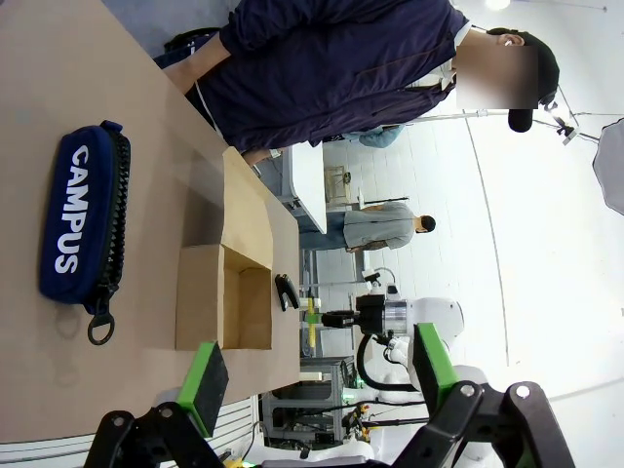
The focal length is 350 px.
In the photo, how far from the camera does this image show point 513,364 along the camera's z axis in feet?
11.34

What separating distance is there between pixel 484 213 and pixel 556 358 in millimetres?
2005

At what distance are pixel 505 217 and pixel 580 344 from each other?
72.64 inches

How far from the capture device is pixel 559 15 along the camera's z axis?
377.0 centimetres

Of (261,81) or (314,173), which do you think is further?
(314,173)

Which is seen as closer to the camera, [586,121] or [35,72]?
[35,72]

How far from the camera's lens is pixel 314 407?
248.0 centimetres

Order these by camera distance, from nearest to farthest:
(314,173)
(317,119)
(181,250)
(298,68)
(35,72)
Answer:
(35,72) < (181,250) < (298,68) < (317,119) < (314,173)

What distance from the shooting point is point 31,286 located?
0.30m

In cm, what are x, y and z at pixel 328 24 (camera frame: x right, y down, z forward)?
(3.3, -45.8, 65.7)

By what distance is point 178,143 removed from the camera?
24.32 inches

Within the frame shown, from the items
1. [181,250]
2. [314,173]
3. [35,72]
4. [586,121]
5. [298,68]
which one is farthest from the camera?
[586,121]

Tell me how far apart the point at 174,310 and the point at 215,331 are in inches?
3.51

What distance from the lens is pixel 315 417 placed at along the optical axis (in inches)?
102.61

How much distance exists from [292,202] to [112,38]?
3.371ft

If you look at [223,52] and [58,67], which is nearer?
[58,67]

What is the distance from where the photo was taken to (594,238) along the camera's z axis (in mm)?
3386

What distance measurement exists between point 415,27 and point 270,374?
942 mm

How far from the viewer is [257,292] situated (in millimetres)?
804

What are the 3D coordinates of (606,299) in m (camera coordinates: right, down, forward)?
(3.542, 0.723, 3.147)

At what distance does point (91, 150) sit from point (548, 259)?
450.3 cm

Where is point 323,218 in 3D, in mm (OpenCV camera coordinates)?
(52, -104, 1757)

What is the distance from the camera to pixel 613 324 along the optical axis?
303.3 cm
